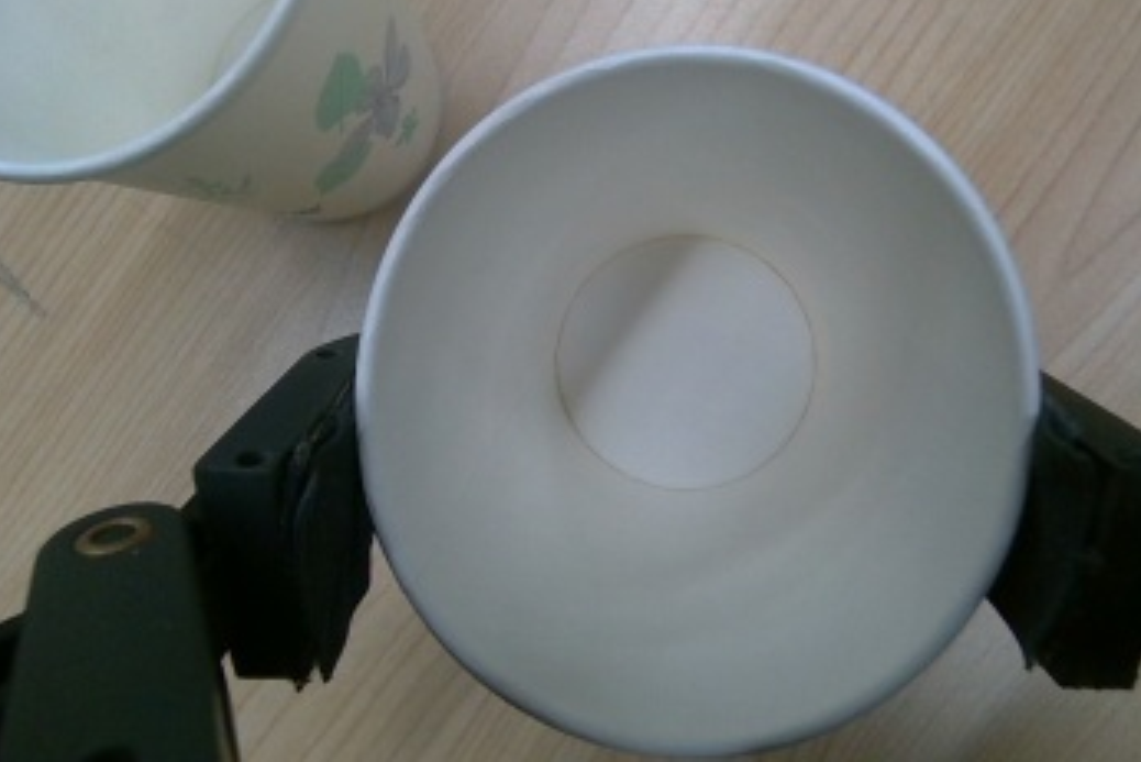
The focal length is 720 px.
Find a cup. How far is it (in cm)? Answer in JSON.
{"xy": [700, 357], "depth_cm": 14.2}
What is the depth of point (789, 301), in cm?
13.7
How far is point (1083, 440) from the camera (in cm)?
7.2
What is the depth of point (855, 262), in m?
0.101
